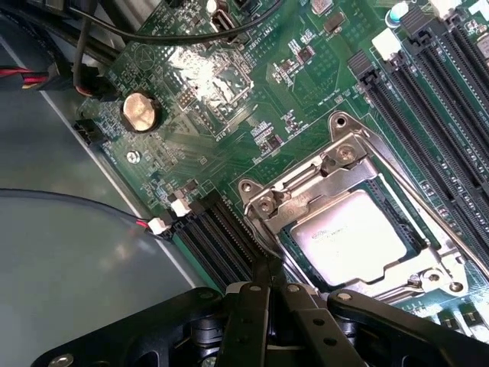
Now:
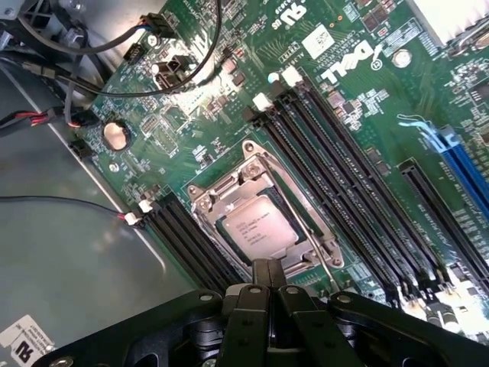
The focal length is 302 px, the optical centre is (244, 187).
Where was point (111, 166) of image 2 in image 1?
[129, 155]
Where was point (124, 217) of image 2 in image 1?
[148, 224]
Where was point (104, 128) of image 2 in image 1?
[123, 102]
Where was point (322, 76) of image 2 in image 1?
[471, 10]
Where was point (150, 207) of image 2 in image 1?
[188, 209]
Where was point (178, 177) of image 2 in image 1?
[226, 168]
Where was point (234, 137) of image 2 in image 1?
[318, 108]
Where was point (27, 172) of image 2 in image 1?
[14, 156]
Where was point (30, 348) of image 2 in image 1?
out of view
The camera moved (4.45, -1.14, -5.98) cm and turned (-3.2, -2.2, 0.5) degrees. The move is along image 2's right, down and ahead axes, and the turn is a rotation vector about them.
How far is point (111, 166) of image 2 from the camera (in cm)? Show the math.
In image 1: (129, 155)
Lens distortion: small
Without the rotation = (129, 155) rotated by (3.2, 2.2, -0.5) degrees = (141, 139)
Shift in x = 141 - 111 = 30 px
Pixels from centre = 141 - 244 = -103 px
Depth = (focal length * move right - pixels from centre * move ahead) / shift = (302 * 4.45 - (-103) * (-5.98)) / 30 = (1343.9 - 615.94) / 30 = 727.96 / 30 = 24.3 cm
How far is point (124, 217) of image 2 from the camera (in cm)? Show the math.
In image 1: (148, 224)
Lens distortion: small
Without the rotation = (148, 224) rotated by (3.2, 2.2, -0.5) degrees = (161, 207)
Shift in x = 161 - 124 = 37 px
Pixels from centre = 161 - 244 = -83 px
Depth = (focal length * move right - pixels from centre * move ahead) / shift = (302 * 4.45 - (-83) * (-5.98)) / 37 = (1343.9 - 496.34) / 37 = 847.56 / 37 = 22.9 cm
